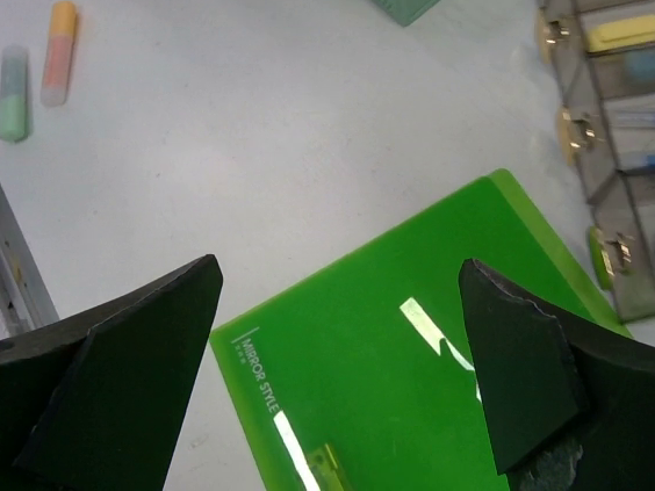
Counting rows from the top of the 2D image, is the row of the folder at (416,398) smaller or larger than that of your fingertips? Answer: The row number is larger for the folder at (416,398).
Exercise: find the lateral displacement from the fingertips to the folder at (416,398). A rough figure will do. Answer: That's 0.04 metres right.
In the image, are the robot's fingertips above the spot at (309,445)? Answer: Yes.
